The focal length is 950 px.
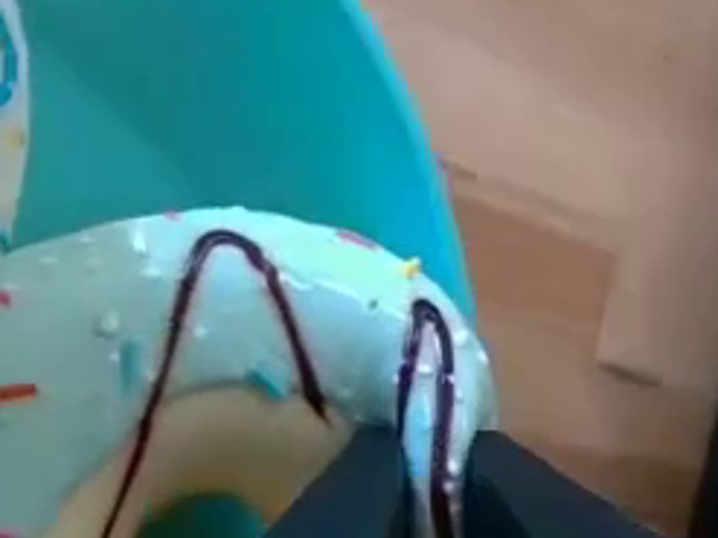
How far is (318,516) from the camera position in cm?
8.0

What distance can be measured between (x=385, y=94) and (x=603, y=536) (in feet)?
0.26

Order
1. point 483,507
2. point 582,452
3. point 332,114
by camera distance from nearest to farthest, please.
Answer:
point 483,507 → point 332,114 → point 582,452

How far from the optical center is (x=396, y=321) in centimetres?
9.9

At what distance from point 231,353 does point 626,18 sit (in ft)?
0.39

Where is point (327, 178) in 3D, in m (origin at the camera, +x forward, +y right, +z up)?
(0.140, -0.005, 0.013)

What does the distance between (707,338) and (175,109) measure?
10.3 cm

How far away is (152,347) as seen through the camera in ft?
0.31

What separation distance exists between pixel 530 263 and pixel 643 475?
0.140 feet

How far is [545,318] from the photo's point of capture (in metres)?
0.17

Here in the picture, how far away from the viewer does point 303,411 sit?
0.10 metres

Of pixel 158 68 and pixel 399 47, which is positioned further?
pixel 399 47

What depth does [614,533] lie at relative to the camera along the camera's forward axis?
76 mm

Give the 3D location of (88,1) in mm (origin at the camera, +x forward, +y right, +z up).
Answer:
(141, -40, 40)

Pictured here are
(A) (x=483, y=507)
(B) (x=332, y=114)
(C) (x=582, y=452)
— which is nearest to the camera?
(A) (x=483, y=507)

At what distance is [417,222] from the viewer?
5.38 inches

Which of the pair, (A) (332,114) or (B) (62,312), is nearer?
(B) (62,312)

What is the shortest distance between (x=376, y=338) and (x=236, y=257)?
17mm

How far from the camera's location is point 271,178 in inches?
5.60

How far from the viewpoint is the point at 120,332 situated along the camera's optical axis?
94mm

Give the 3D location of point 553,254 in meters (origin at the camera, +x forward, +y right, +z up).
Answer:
(0.167, 0.034, 0.002)

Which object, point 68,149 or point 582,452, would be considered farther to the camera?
point 582,452

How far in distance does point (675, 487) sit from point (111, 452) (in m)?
0.11
